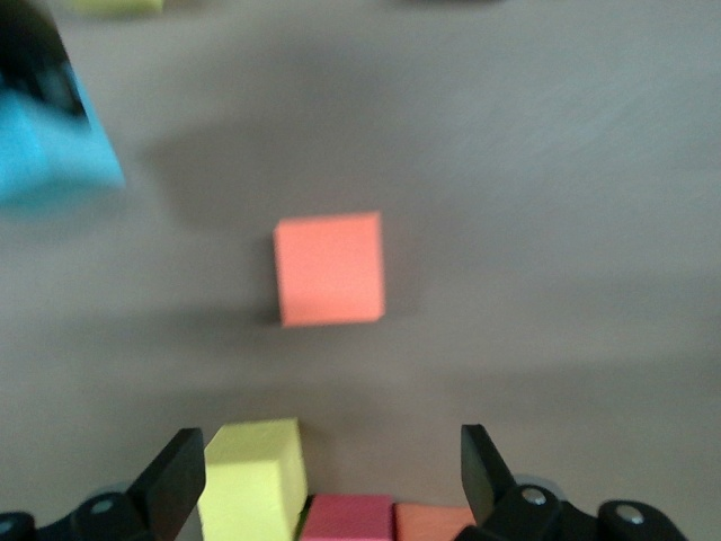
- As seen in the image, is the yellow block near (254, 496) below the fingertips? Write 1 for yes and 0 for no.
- 1
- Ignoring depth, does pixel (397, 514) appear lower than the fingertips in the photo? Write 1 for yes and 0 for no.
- 1
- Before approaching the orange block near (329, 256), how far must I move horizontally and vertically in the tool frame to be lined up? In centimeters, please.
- 0.8 cm left and 5.8 cm up
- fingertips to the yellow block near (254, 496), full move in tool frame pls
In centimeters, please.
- 5.9 cm left, 9.9 cm down and 10.7 cm forward
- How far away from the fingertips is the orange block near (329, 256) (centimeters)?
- 11.7 cm
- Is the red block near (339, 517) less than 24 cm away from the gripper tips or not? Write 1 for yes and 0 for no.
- 1
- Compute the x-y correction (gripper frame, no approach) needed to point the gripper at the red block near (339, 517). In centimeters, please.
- 0.5 cm left and 13.2 cm down
